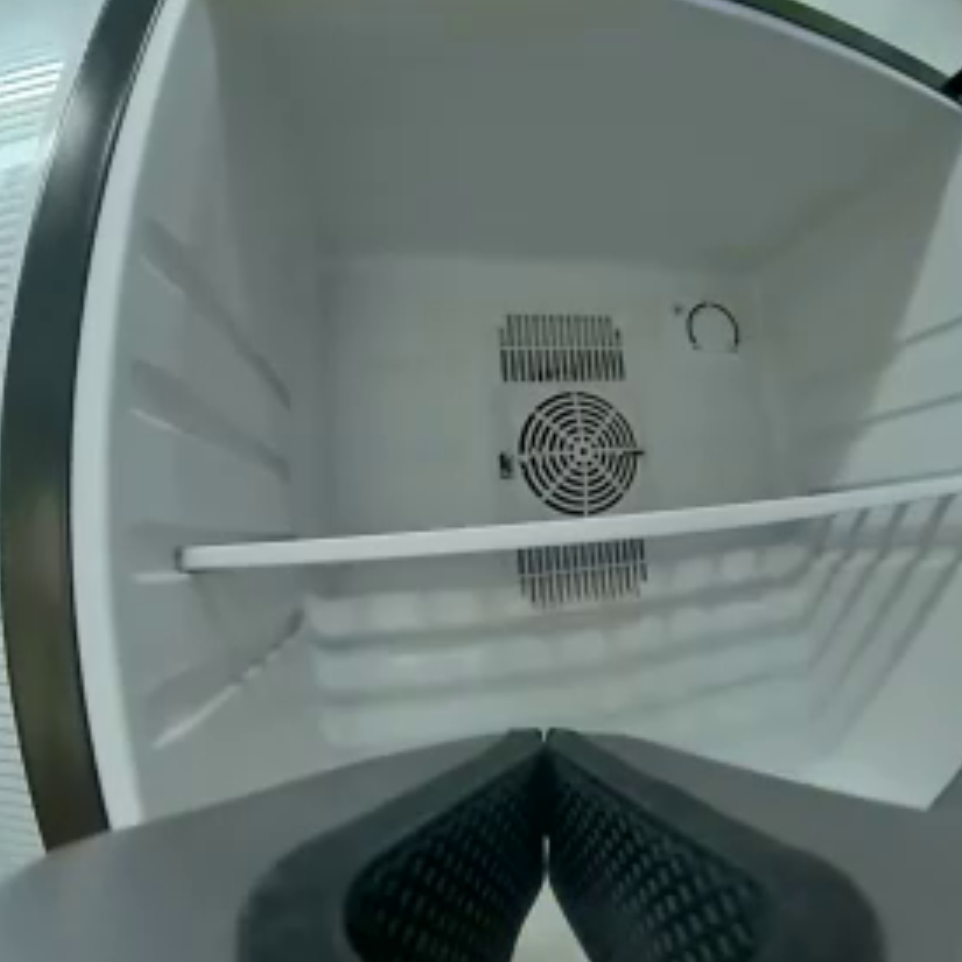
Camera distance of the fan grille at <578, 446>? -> Approximately 338mm.
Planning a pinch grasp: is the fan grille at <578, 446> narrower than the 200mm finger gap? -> yes
